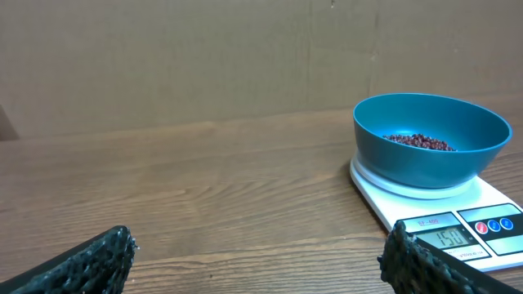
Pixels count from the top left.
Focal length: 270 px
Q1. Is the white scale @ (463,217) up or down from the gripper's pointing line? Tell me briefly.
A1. It's down in the gripper's frame.

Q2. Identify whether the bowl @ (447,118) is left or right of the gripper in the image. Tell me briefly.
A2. right

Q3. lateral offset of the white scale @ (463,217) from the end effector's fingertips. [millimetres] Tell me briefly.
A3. From here, 221 mm to the right.

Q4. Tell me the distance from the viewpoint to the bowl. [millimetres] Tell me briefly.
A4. Roughly 372 mm from the viewpoint.

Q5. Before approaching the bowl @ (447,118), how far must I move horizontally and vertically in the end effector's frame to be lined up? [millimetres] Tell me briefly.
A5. You'd move 262 mm to the right and 55 mm down.

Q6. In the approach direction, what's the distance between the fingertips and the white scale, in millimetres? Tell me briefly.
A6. Estimated 155 mm.

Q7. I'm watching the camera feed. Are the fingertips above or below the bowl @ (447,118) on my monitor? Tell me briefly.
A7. In the photo, the fingertips are below the bowl @ (447,118).

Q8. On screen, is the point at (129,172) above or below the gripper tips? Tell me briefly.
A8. The point at (129,172) appears above the gripper tips in the photo.

